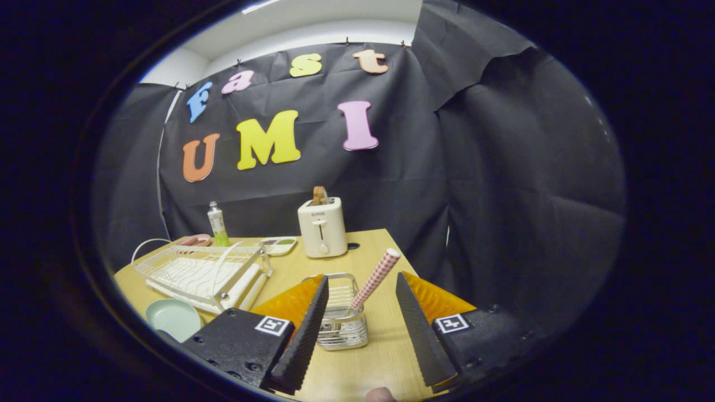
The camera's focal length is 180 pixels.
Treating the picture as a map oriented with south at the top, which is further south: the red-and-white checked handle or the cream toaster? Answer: The cream toaster.
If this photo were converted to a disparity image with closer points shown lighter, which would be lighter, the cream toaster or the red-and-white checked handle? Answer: The red-and-white checked handle.
